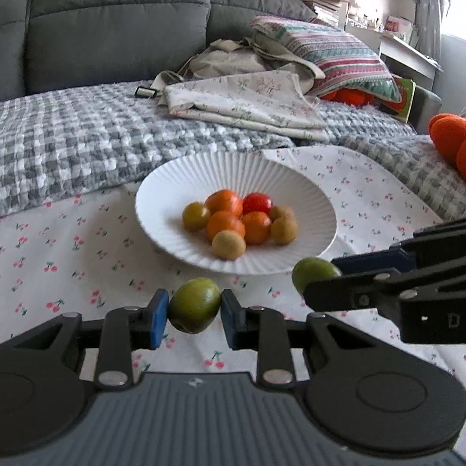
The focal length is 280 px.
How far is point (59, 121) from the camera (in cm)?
39.8
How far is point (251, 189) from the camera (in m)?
0.346
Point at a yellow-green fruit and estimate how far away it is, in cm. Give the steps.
Position in the image: (194, 310)
Endpoints: (185, 332), (203, 277)
Size in the image = sqrt((203 - 185)^2 + (332 - 277)^2) = 58 px
True size ≈ 3.1 cm
Distance = focal length * true size / size in the image = 280 * 3.1 / 58 = 15.0 cm
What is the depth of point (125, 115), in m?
0.429
